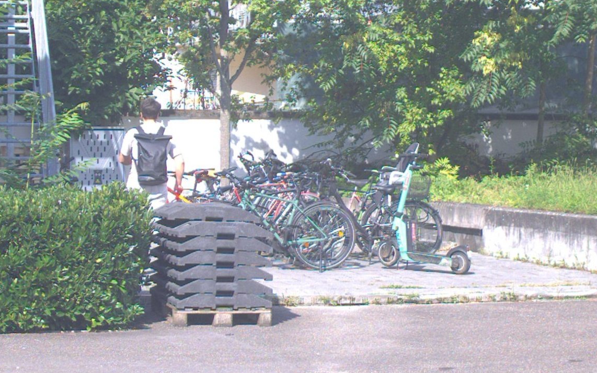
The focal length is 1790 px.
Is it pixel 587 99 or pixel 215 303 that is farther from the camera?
pixel 587 99

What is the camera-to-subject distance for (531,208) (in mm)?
20837

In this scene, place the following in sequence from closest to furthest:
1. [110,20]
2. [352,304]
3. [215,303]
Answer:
1. [215,303]
2. [352,304]
3. [110,20]

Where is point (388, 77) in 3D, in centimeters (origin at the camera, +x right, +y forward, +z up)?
(120, 2386, 145)

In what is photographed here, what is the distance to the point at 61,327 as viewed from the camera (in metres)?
13.8

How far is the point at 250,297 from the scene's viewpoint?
47.5 feet

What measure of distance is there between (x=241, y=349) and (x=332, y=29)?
13135 mm

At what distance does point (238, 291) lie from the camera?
569 inches

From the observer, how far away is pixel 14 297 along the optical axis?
13651 mm

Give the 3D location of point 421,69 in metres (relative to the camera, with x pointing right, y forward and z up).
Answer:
(1.63, 23.87, 1.55)

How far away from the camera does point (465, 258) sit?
60.7ft

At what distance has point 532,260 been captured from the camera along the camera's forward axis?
20.3 meters

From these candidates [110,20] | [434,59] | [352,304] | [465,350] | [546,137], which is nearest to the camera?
[465,350]

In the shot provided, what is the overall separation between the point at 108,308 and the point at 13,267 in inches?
32.3

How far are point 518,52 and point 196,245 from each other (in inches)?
366

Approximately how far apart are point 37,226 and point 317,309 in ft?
11.2

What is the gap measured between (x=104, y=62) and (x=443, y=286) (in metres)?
10.2

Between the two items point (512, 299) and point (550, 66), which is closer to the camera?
point (512, 299)

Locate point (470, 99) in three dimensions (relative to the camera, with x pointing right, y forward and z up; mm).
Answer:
(2237, 23340, 1127)

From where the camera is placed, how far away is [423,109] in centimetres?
2426

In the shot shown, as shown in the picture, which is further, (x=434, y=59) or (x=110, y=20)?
(x=110, y=20)

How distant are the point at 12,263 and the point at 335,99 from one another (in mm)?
15183

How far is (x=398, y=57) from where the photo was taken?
23.4 metres
